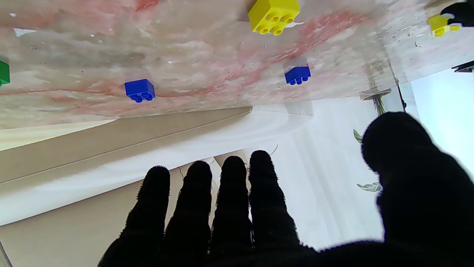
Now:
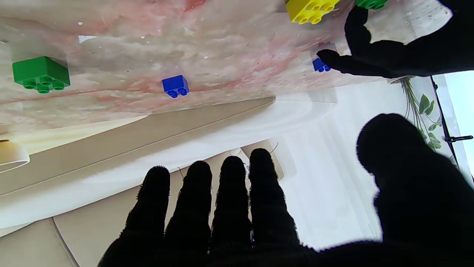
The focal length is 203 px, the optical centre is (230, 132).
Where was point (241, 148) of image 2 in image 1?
[214, 157]
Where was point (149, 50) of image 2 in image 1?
[103, 50]
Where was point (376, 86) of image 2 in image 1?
[349, 102]
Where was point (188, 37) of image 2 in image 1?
[145, 39]
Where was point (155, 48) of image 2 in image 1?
[109, 48]
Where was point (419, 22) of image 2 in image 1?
[384, 42]
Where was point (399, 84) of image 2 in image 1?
[371, 101]
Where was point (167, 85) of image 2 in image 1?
[130, 89]
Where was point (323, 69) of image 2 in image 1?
[295, 82]
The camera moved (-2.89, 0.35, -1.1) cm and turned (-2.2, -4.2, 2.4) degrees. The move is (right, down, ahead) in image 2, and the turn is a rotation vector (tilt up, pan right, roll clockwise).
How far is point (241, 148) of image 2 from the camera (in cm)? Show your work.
Same point in image 1: (214, 157)
Lens distortion: small
With the camera's turn undone = (214, 157) rotated by (2.2, 4.2, -2.4) degrees = (230, 149)
Parallax in x = 230 - 241 = -11 px
Pixels from centre = 230 - 230 = 0 px
Depth = (focal length * move right - pixels from centre * move ahead) / parallax = (203 * (-2.89) - 0 * (-1.1)) / (-11) = (-586.67 - 0) / (-11) = -586.67 / (-11) = 53.3 cm
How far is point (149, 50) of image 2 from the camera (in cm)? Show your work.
Same point in image 1: (103, 50)
Lens distortion: small
With the camera's turn undone = (103, 50) rotated by (2.2, 4.2, -2.4) degrees = (118, 49)
Parallax in x = 118 - 149 = -31 px
Pixels from centre = 118 - 230 = -112 px
Depth = (focal length * move right - pixels from centre * move ahead) / parallax = (203 * (-2.89) - (-112) * (-1.1)) / (-31) = (-586.67 - 123.2) / (-31) = -709.87 / (-31) = 22.9 cm
